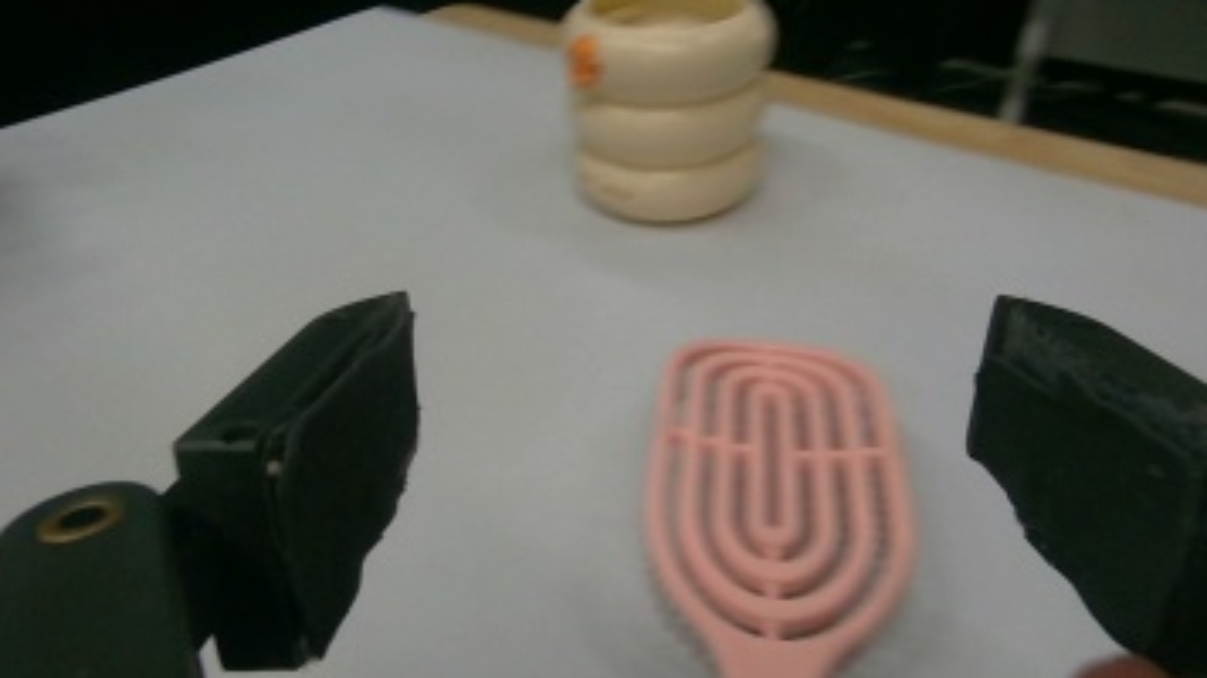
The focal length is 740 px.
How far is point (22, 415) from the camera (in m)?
0.292
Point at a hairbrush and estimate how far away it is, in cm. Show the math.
Position in the image: (781, 483)
Opposite edges: (645, 525), (913, 525)
Span in pixels = 913 - 645 = 268 px
True span ≈ 7.1 cm
Depth = focal length · true span / span in pixels = 740 · 7.1 / 268 = 19.6 cm
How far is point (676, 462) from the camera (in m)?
0.222
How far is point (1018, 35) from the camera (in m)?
1.638
